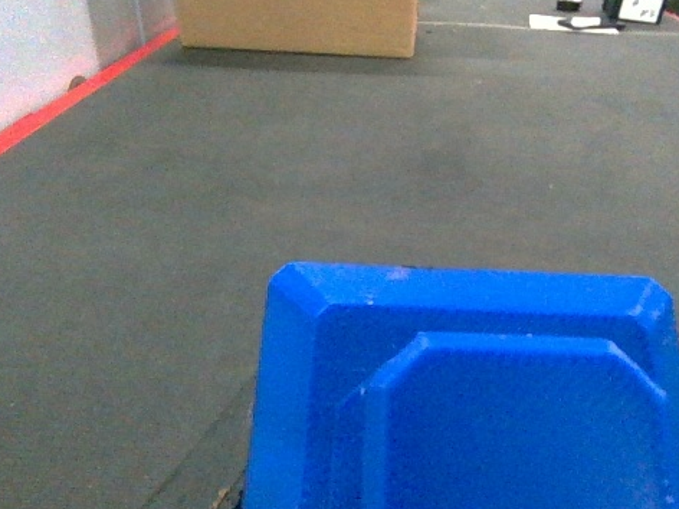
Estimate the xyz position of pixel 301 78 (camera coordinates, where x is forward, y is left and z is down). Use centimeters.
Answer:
(101.9, 6.6, -31.0)

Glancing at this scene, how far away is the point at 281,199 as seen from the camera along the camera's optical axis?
63.7cm

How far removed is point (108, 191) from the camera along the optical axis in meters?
0.66

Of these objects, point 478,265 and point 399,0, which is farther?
point 399,0

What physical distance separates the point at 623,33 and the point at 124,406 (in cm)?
146.7

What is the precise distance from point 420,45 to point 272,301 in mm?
1265

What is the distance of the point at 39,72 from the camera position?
0.90 metres

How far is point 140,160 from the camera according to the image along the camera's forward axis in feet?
2.38

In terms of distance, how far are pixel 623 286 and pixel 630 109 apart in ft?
3.17

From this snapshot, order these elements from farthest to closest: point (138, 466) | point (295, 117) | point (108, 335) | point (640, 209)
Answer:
1. point (295, 117)
2. point (640, 209)
3. point (108, 335)
4. point (138, 466)

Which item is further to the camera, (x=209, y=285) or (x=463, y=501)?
(x=209, y=285)

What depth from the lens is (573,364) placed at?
5.9 cm

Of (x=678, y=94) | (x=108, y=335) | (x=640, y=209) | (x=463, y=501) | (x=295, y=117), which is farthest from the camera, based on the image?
(x=678, y=94)

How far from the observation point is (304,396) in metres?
0.06

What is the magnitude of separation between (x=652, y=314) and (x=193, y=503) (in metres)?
0.06

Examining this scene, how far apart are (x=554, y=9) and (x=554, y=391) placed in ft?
6.16

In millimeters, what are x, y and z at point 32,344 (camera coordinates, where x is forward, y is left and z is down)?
(448, 225, 66)

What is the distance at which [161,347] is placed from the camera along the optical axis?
443 mm

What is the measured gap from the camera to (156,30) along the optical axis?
4.219 ft

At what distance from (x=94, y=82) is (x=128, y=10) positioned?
0.836 ft

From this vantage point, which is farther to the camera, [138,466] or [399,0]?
[399,0]

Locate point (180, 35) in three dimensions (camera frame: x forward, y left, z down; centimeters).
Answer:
(116.6, 31.3, -43.7)

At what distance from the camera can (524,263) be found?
525mm
